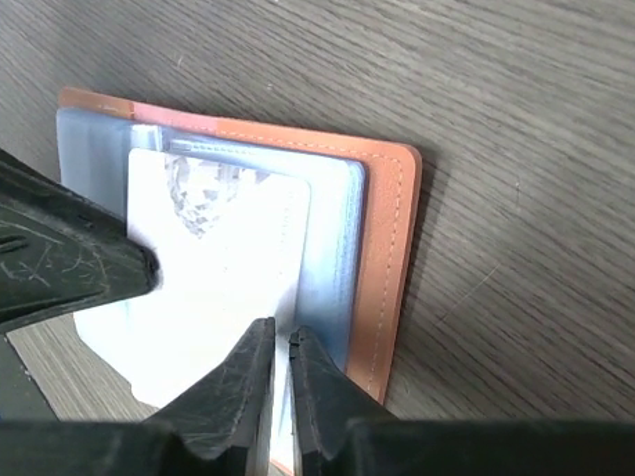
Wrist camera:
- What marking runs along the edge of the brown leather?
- A line of light stitching
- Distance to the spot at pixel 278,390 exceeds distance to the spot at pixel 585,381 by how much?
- About 41 mm further away.
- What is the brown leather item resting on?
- It is resting on a grey wood-grain surface.
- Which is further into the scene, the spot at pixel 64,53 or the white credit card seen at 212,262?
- The spot at pixel 64,53 is farther.
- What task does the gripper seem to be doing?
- It seems to be handling a white card at a leather wallet or card holder.
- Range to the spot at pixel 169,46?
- 185 mm.
